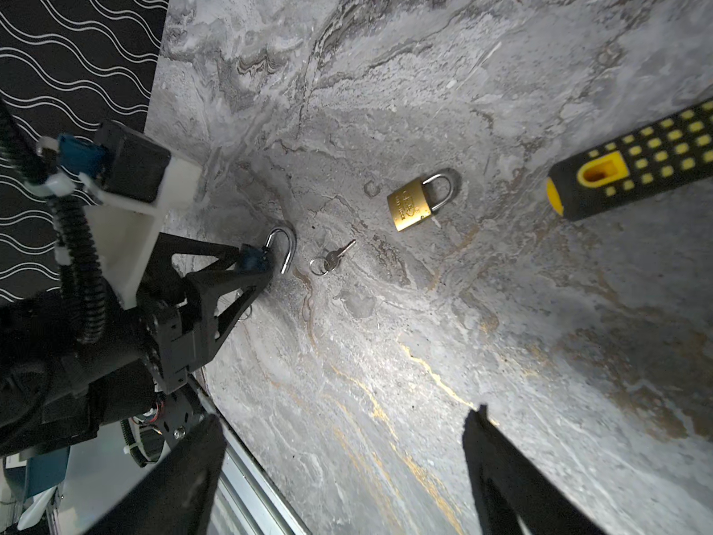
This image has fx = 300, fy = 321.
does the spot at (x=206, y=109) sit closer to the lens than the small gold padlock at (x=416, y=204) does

no

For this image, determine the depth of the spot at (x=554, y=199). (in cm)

About 13.7 centimeters.

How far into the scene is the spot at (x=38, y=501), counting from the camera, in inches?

Looks like 24.4 inches.

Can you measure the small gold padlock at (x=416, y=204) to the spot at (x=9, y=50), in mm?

It comes to 592 millimeters.

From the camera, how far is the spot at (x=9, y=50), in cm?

I'd estimate 37.5 centimeters.

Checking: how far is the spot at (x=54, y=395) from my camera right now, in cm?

Roughly 15.8 centimeters from the viewpoint.

